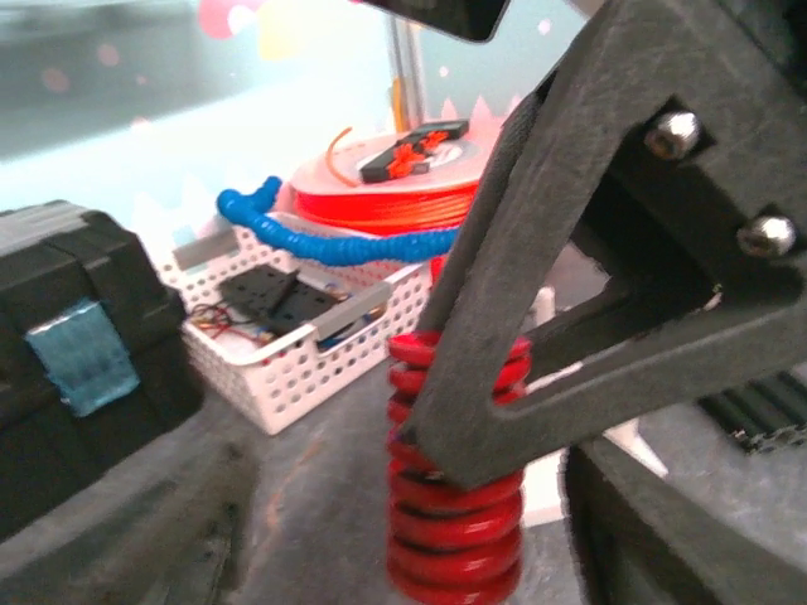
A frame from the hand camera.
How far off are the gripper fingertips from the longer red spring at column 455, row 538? About 0.013 meters
